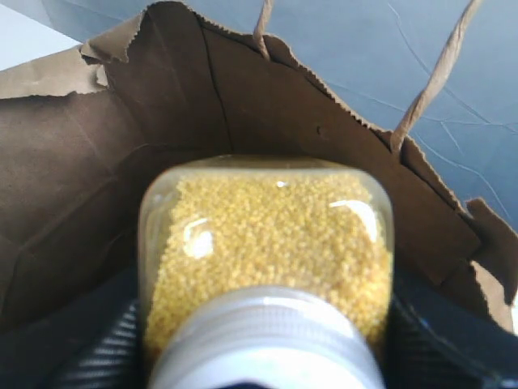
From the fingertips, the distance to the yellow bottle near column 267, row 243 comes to 5 cm.
